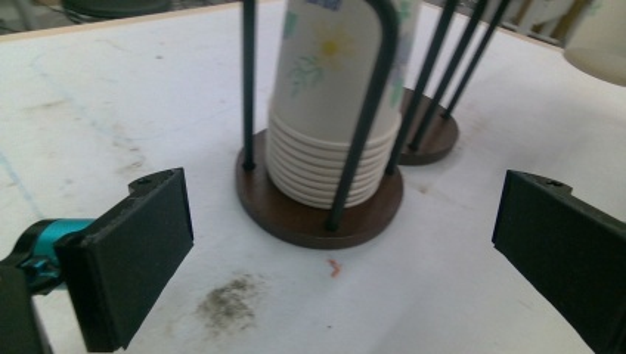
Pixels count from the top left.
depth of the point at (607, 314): 0.06 m
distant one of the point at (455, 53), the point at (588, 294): The point at (455, 53)
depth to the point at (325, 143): 0.15 m
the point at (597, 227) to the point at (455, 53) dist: 0.15 m
